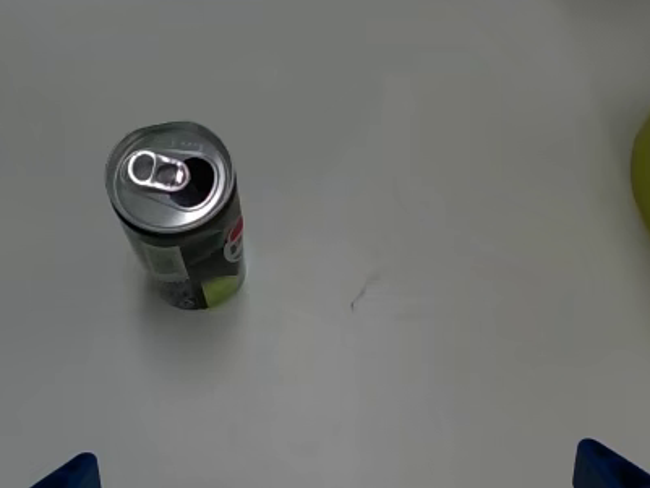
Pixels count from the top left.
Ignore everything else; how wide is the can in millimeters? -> 47 millimeters.
